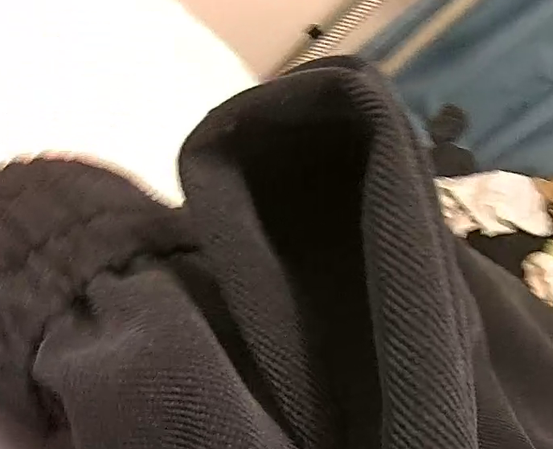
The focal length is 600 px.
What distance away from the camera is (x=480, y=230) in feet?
3.505

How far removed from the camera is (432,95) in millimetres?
1381

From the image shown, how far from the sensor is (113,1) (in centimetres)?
38.3

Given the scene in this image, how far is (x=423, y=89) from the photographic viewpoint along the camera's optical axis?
4.514 feet

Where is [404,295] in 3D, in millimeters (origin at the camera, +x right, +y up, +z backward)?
(17, -10, -80)

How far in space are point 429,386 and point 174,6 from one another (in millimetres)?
428

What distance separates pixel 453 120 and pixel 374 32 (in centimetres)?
32.9

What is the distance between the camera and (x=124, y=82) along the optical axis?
1.135 ft

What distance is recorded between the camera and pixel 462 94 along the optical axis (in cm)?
137.3

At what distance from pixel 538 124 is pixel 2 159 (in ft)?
4.319

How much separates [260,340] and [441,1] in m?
1.068

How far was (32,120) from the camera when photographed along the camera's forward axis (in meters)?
0.279

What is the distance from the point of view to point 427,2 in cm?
110.6

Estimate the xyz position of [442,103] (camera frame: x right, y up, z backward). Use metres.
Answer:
(0.390, 0.299, -1.397)

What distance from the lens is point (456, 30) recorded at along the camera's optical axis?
50.76 inches

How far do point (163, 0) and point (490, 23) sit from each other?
1.044 meters

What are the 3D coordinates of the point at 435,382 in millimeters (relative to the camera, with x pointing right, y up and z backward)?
(21, -21, -75)

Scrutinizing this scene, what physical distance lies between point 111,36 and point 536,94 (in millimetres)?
1211
